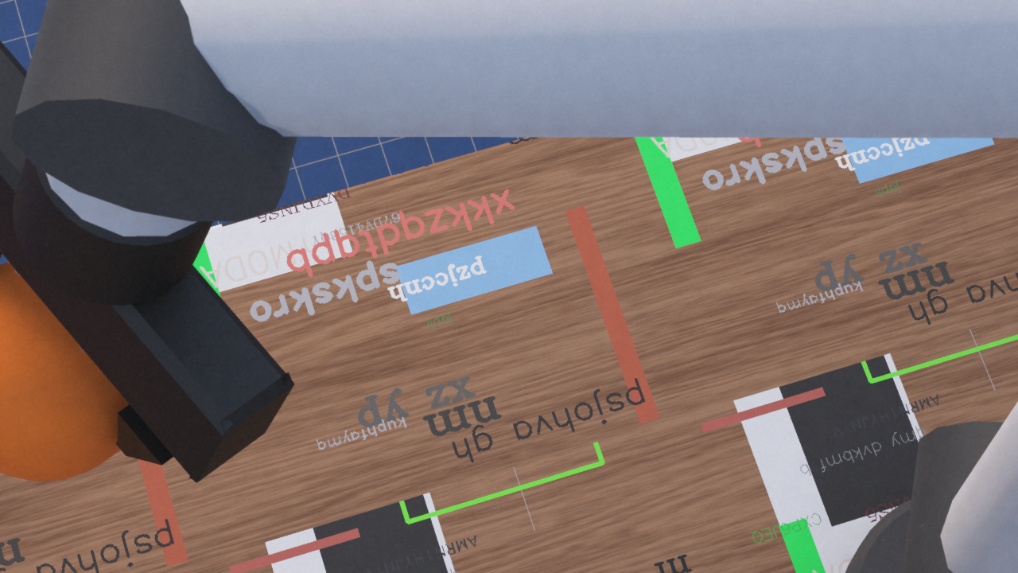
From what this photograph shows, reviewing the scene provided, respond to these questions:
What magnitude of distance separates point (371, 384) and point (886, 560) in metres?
0.224

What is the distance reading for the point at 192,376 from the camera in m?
0.762

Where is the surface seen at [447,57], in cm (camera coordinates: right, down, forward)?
(-1.5, -5.5, 59.1)

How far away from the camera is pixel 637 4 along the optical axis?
1.826 ft

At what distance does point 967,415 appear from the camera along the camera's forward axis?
101.7cm

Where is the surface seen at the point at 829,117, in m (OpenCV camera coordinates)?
(0.072, -0.038, 0.545)

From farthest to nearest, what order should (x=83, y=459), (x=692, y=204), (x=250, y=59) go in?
(x=692, y=204), (x=83, y=459), (x=250, y=59)

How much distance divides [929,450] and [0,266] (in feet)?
1.118

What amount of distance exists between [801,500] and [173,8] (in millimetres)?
450

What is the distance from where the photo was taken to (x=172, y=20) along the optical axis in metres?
0.636

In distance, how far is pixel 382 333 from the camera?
3.365 ft

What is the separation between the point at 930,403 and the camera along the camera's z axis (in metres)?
1.018

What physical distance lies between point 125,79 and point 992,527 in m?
0.333

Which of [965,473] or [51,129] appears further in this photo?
[965,473]

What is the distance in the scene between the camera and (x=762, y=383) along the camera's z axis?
40.16 inches

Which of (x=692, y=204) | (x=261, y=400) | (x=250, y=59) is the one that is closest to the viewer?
(x=250, y=59)

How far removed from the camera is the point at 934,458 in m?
0.884

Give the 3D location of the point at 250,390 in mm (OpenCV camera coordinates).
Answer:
(-81, 33, 766)

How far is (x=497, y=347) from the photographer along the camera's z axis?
3.360 feet

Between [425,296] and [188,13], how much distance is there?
0.405 metres

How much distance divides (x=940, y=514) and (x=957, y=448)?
2.5 cm

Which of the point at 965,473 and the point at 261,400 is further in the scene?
the point at 965,473

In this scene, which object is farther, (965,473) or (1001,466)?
(965,473)
